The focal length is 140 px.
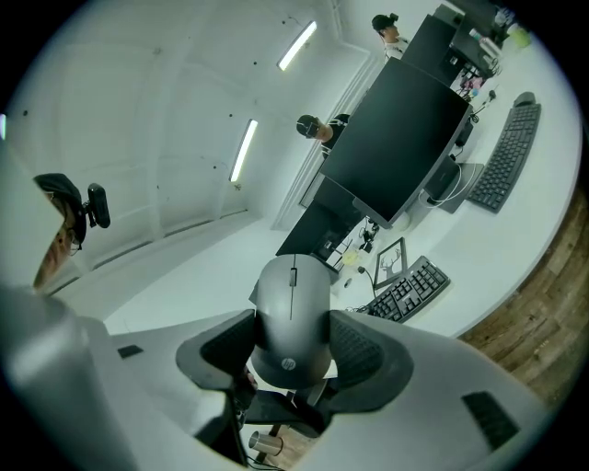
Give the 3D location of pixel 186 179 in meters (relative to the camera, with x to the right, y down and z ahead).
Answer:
(-2.010, -1.094, 2.080)

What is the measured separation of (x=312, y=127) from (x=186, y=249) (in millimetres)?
2695

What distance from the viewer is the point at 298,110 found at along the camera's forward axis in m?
2.55

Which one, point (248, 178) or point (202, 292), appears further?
point (248, 178)

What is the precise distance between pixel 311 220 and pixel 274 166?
2924 mm

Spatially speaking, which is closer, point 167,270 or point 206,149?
point 167,270

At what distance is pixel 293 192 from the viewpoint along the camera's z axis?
3.46 m

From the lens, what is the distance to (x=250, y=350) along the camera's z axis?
0.09 metres

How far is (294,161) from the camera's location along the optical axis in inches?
122.80

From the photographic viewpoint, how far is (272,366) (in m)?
0.08

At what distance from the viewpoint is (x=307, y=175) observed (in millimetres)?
3279

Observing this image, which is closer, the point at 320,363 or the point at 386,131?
the point at 320,363

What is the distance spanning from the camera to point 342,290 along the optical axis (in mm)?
733

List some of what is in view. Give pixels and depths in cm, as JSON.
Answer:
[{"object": "keyboard", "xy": [409, 288], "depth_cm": 30.5}, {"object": "grey mouse", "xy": [292, 317], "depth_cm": 9.5}]

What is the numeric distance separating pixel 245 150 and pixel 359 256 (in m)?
2.57

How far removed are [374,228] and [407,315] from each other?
2.062ft

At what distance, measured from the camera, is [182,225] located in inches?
98.41

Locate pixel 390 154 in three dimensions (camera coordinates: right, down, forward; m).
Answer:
(0.301, -0.265, 0.343)
